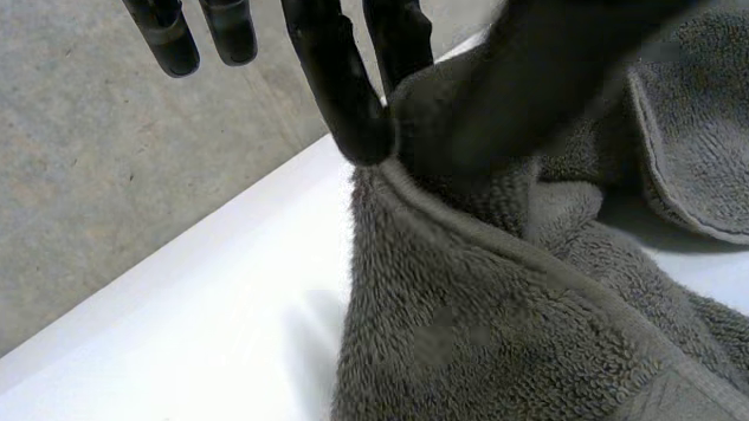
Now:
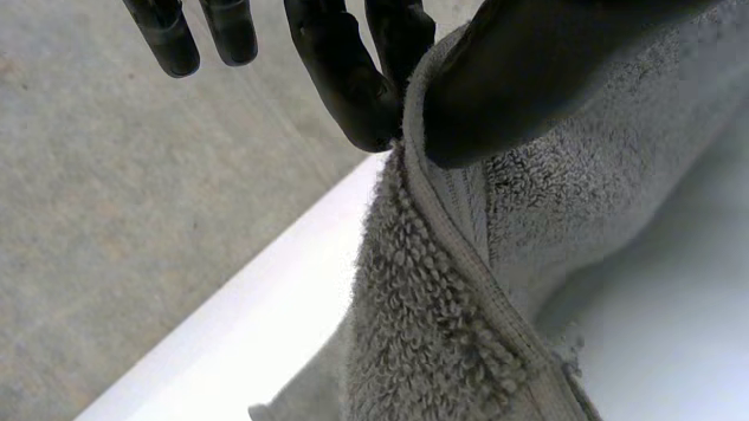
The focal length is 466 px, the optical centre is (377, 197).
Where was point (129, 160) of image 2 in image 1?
[55, 92]
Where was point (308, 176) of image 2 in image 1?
[272, 135]
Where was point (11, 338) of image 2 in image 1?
out of view
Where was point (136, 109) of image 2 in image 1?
[66, 32]
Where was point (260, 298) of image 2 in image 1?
[184, 272]
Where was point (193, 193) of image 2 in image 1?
[132, 139]
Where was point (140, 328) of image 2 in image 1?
[58, 285]
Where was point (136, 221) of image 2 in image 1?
[60, 164]
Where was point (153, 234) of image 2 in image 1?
[80, 181]
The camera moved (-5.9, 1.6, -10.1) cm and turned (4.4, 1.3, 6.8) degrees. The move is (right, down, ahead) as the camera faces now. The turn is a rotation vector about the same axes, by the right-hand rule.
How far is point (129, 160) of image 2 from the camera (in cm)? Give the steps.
Match in image 1: (55, 92)
Lens distortion: small
With the camera's turn undone = (55, 92) rotated by (-4.4, -1.3, -6.8) degrees = (35, 167)
Shift in x = 35 - 129 = -94 px
Pixels from centre = 35 - 377 = -342 px
Depth = (focal length * move right - pixels from centre * move ahead) / shift = (466 * (-5.9) - (-342) * (-10.1)) / (-94) = (-2749.4 - 3454.2) / (-94) = -6203.6 / (-94) = 66.0 cm
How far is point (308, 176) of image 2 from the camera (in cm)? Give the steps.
Match in image 1: (272, 135)
Lens distortion: small
With the camera's turn undone = (272, 135) rotated by (-4.4, -1.3, -6.8) degrees = (257, 184)
Shift in x = 257 - 308 = -51 px
Pixels from centre = 257 - 377 = -120 px
Depth = (focal length * move right - pixels from centre * move ahead) / shift = (466 * (-5.9) - (-120) * (-10.1)) / (-51) = (-2749.4 - 1212) / (-51) = -3961.4 / (-51) = 77.7 cm
